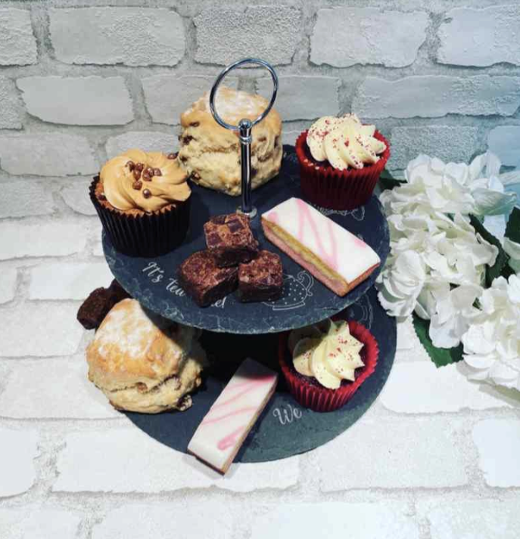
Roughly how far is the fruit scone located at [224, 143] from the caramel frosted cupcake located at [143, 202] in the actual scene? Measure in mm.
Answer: 82
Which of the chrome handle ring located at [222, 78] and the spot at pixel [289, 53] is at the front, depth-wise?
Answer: chrome handle ring located at [222, 78]
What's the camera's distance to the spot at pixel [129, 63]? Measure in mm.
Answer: 735
